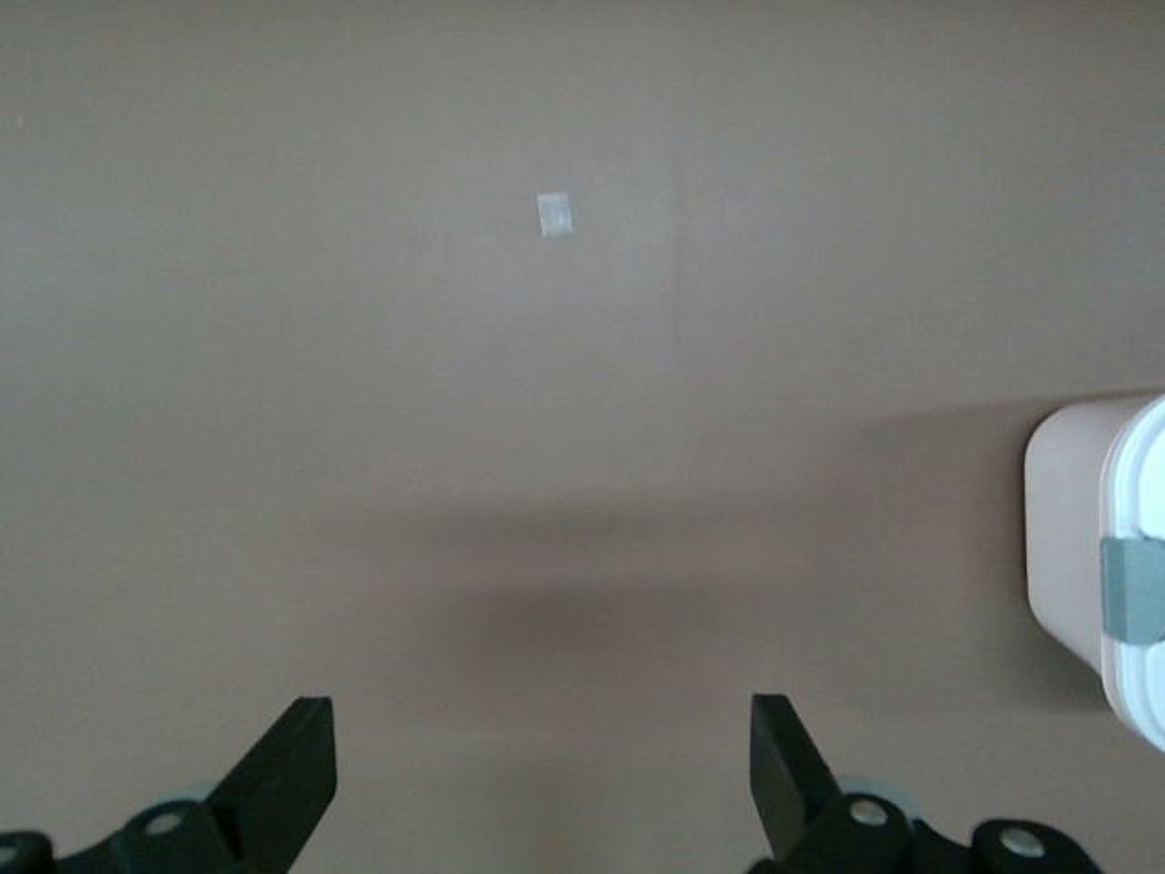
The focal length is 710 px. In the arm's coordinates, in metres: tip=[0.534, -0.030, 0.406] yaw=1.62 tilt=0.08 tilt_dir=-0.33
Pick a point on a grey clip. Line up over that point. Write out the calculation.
Grey clip: pixel (1131, 563)
Where the gripper would land: (589, 443)
Gap right in the picture ~ 0.323 m
Gap up in the picture ~ -0.053 m
Picture right, in the arm's axes = (cos(yaw), sin(yaw)) = (cos(1.62), sin(1.62)) = (-0.049, 0.999)
Picture up, in the arm's axes = (-sin(yaw), cos(yaw)) = (-0.999, -0.049)
Move = gap right * picture right + gap up * picture up = 0.323 * (-0.049, 0.999) + (-0.053) * (-0.999, -0.049) = (0.037, 0.325) m
Goal = tip + move = (0.534, -0.030) + (0.037, 0.325) = (0.571, 0.295) m
Length of the move = sqrt(0.037**2 + 0.325**2) = 0.327 m
Lined up before moving (within 0.02 m)? 0.327 >= 0.02, so no
